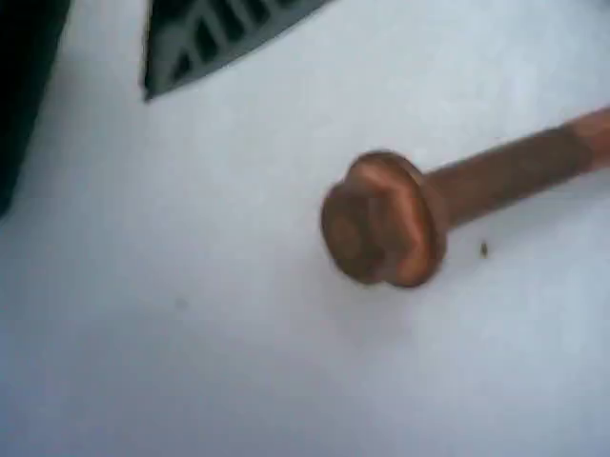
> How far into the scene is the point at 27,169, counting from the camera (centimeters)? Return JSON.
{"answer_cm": 16.0}
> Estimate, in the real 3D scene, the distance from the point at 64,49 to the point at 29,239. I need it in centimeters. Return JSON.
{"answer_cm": 7.4}
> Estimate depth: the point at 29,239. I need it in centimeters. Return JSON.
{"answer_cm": 16.8}
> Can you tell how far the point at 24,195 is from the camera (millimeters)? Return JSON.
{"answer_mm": 163}
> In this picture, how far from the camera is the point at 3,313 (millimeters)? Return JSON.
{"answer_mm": 179}
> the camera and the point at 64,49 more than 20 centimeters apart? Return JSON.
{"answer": false}
